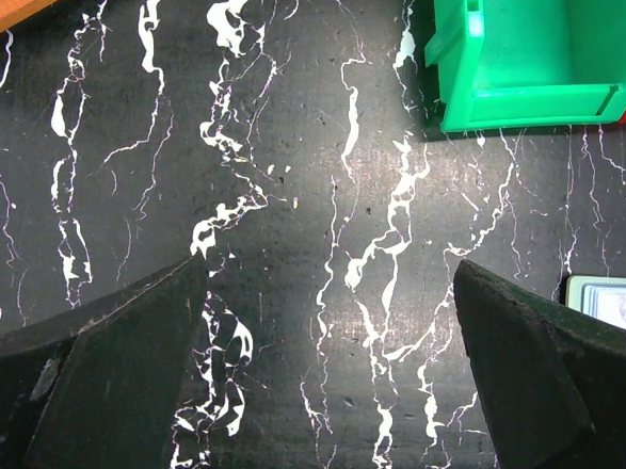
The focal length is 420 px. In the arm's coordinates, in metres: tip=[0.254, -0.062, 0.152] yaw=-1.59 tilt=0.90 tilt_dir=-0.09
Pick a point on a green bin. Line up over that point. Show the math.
Green bin: pixel (529, 52)
Going straight down, the gripper lands at: (314, 248)
Gap right in the picture ≈ 0.154 m
Gap up in the picture ≈ 0.141 m
Picture right, in the arm's axes = (cos(yaw), sin(yaw)) = (cos(-1.59), sin(-1.59)) = (-0.019, -1.000)
Picture up, in the arm's axes = (-sin(yaw), cos(yaw)) = (1.000, -0.019)
Move = gap right × picture right + gap up × picture up = 0.154 × (-0.019, -1.000) + 0.141 × (1.000, -0.019) = (0.138, -0.157) m
New position = tip + move = (0.254, -0.062) + (0.138, -0.157) = (0.392, -0.219) m
Length of the move = √(0.138² + (-0.157)²) = 0.209 m
Already lined up (within 0.02 m)? 0.209 ≥ 0.02, so no
